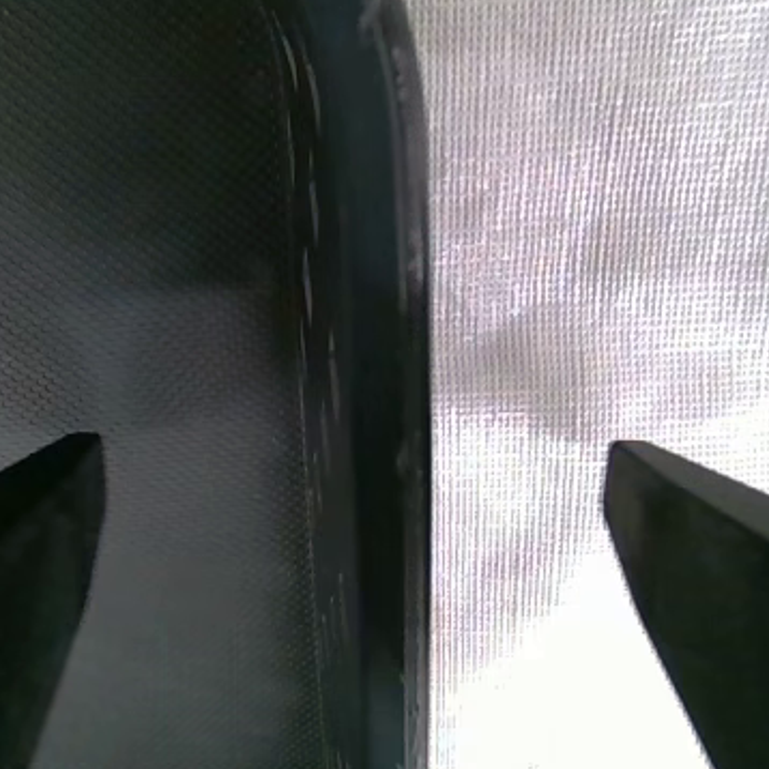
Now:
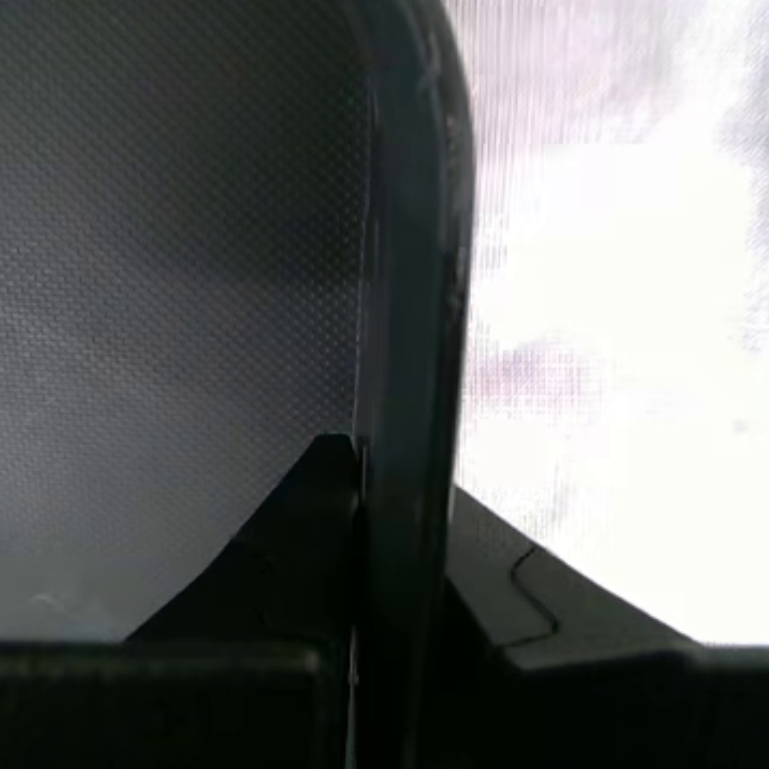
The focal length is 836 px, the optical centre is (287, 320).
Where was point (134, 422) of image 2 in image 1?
out of view
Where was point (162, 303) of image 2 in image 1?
[7, 313]
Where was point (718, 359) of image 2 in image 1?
[765, 338]
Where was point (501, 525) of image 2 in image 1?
on the gripper
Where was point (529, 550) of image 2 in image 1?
on the gripper
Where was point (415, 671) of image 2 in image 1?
on the gripper
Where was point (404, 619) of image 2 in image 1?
on the gripper
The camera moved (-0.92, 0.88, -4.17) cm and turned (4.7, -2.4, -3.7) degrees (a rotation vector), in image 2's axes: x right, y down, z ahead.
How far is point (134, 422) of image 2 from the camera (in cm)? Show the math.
Match in image 1: out of view, so can't triangulate
Estimated depth ~ 15.9 cm
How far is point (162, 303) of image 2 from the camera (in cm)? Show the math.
Match in image 1: (7, 313)
Lens distortion: small
Corrected for the turn = (7, 313) rotated by (-4.7, 2.4, 3.7) degrees = (44, 365)
Disparity in x = 44 - 162 = -118 px
Pixels from centre = 44 - 287 = -243 px
Depth = (focal length * move right - pixels from centre * move ahead) / disparity = (836 * (-0.92) - (-243) * (-4.17)) / (-118) = (-769.12 - 1013.31) / (-118) = -1782.43 / (-118) = 15.1 cm
